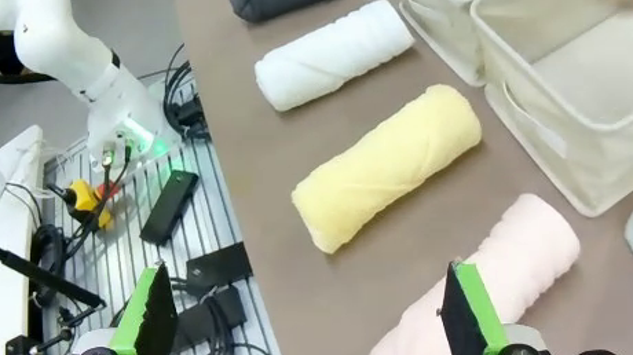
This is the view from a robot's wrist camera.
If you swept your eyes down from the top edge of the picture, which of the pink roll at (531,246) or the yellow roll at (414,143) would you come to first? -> the yellow roll
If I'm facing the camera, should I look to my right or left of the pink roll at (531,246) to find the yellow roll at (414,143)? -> right
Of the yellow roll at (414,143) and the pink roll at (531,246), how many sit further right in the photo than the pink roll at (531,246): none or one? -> none
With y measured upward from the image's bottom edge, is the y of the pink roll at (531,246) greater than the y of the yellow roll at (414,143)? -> no
